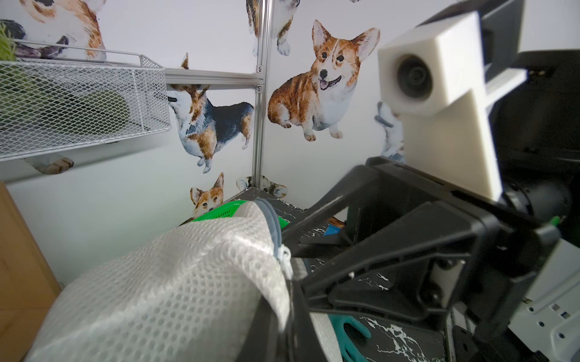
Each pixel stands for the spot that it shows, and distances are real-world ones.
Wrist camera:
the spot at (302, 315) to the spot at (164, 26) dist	594 millimeters.
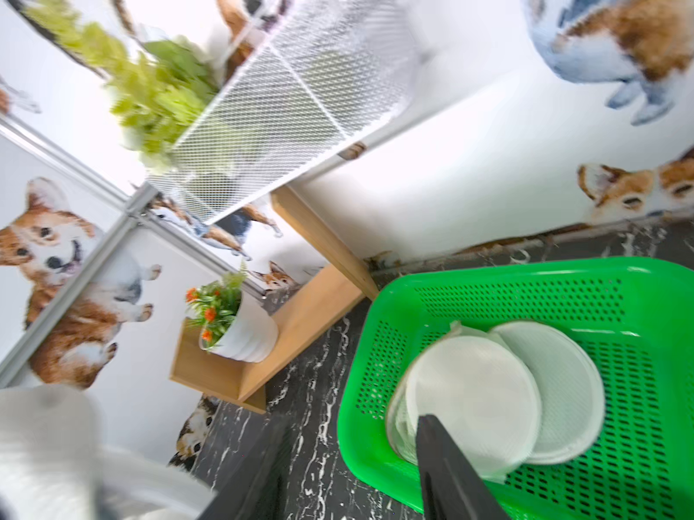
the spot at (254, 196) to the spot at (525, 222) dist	434 millimeters.
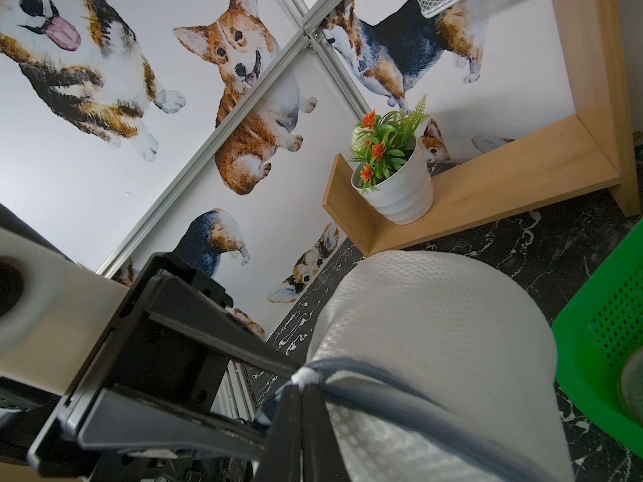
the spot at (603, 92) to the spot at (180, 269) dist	445 millimeters.
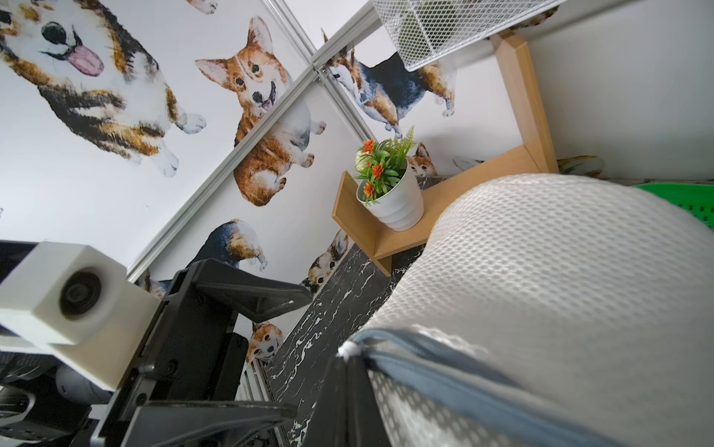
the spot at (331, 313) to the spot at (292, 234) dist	250 millimeters.
